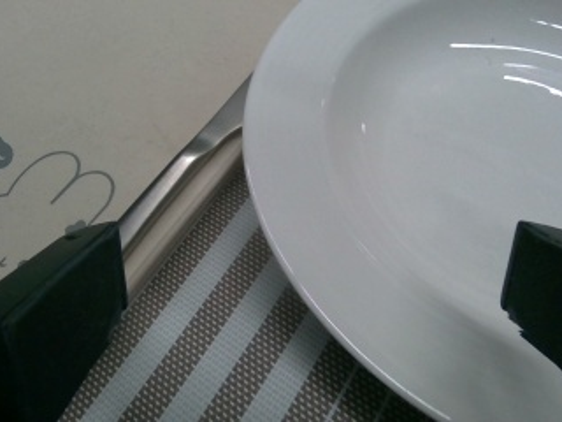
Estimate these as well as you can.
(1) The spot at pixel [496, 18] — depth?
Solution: Roughly 17.0 centimeters.
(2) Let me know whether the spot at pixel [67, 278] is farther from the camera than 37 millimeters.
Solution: Yes.
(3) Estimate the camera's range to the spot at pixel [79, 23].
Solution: Roughly 21.4 centimeters.
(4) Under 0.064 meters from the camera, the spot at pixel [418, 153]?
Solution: No.
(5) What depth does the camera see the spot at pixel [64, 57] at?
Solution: Roughly 20.3 centimeters.
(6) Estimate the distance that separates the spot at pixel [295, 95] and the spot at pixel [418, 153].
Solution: Roughly 5.5 centimeters.
